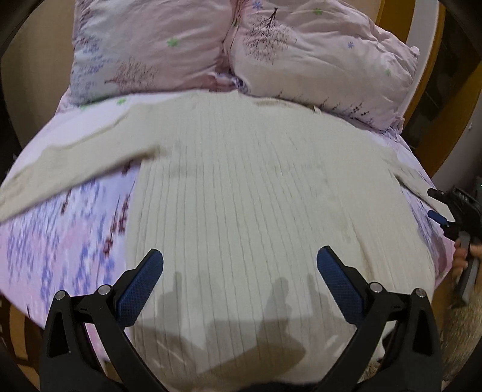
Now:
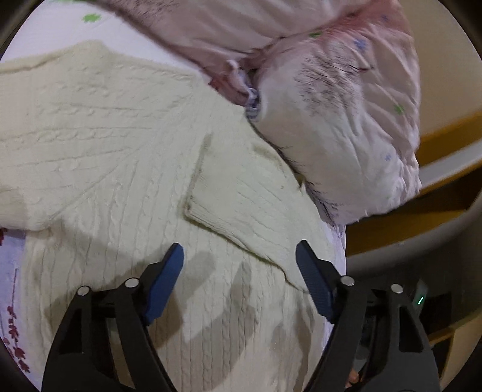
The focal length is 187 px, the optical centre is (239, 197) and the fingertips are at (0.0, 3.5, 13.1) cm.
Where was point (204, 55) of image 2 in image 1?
[194, 81]
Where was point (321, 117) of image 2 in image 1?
[278, 59]
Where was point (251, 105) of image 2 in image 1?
[240, 86]
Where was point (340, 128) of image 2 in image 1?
[295, 55]
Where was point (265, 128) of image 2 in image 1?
[258, 91]
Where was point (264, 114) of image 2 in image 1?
[249, 84]
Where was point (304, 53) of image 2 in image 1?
[239, 38]
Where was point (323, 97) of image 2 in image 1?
[268, 49]
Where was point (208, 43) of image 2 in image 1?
[190, 74]
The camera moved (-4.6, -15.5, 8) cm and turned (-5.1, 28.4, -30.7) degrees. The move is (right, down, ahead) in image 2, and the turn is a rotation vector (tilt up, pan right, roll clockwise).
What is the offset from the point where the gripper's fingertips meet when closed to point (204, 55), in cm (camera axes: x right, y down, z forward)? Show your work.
Match in image 1: (194, 81)
Lens distortion: too large to triangulate
Depth: about 19.3 cm
Right of the camera: about -4.8 cm
Down from the camera: about -19.0 cm
Offset = (right, down, depth) - fingertips = (-4.8, -19.0, 19.3) - (0.0, 3.5, 13.1) = (-4.8, -22.5, 6.2) cm
Between the fingers? no
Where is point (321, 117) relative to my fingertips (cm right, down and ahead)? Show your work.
Match in image 1: (278, 59)
Lens distortion: too large to triangulate
Depth: about 24.3 cm
Right of the camera: about 12.3 cm
Down from the camera: about -12.0 cm
Offset = (right, down, depth) - fingertips = (12.3, -12.0, 24.3) - (0.0, 3.5, 13.1) = (12.3, -15.5, 11.2) cm
Between the fingers? no
